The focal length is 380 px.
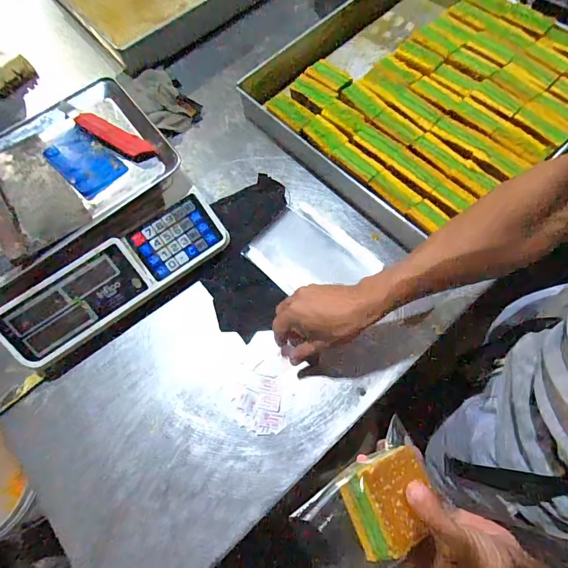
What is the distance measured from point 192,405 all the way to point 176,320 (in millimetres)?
122

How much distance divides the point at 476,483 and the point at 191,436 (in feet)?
1.28

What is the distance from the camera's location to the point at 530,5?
2.158ft

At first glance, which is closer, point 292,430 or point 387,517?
point 387,517

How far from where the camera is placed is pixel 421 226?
1.695 ft

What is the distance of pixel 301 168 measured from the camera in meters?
0.65

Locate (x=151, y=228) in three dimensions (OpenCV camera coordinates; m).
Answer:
(-0.188, -0.078, 0.545)

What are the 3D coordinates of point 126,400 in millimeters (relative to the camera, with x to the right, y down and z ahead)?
(-214, 158, 522)

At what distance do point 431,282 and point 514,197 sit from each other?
0.352 feet

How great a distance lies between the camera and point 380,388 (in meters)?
0.51

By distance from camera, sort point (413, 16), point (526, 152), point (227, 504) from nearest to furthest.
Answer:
point (227, 504)
point (526, 152)
point (413, 16)

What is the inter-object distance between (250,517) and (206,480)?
68 millimetres

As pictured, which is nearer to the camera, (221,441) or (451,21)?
(221,441)

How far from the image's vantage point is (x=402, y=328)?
1.750 ft

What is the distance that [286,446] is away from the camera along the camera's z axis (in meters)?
0.49

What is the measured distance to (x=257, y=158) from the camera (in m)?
0.66

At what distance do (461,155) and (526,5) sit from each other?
353mm

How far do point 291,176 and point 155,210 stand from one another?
234 mm

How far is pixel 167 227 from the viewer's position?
55.1 cm

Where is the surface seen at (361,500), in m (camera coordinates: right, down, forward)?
(0.067, 0.188, 0.334)

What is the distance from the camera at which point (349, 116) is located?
0.59 meters

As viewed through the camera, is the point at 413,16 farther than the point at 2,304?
Yes

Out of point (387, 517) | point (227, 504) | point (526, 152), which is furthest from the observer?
point (526, 152)
